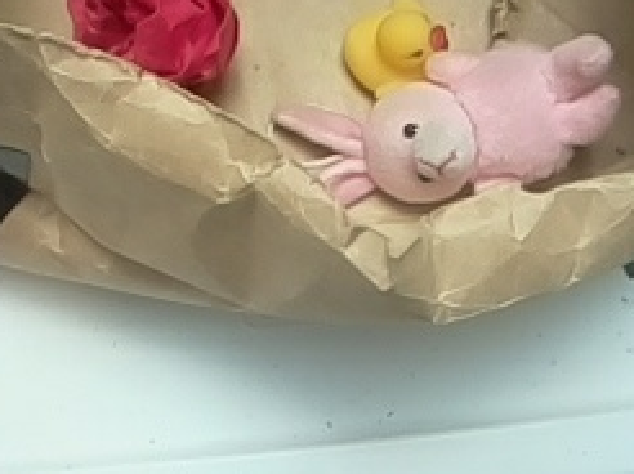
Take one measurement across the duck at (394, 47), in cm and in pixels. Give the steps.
Physical span: about 2.9 cm
Opposite edges: (354, 74), (432, 23)
Span in the image = sqrt((432 - 354)^2 + (74 - 23)^2) = 93 px
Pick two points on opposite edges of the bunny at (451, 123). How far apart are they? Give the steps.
Physical span: about 8.8 cm
Opposite edges: (331, 147), (617, 92)
Span in the image = sqrt((617 - 331)^2 + (147 - 92)^2) = 291 px
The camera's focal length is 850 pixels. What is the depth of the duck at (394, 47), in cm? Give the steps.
Distance from the camera = focal length * physical span / span in the image = 850 * 2.9 / 93 = 26.5 cm
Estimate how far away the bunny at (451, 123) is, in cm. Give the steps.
Distance from the camera = focal length * physical span / span in the image = 850 * 8.8 / 291 = 25.7 cm
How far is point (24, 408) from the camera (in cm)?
28.6
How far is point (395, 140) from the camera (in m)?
0.26
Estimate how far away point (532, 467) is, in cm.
28.1
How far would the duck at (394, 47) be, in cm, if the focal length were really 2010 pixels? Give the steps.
Distance from the camera = focal length * physical span / span in the image = 2010 * 2.9 / 93 = 62.7 cm
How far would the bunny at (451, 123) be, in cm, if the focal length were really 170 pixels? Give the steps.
Distance from the camera = focal length * physical span / span in the image = 170 * 8.8 / 291 = 5.1 cm
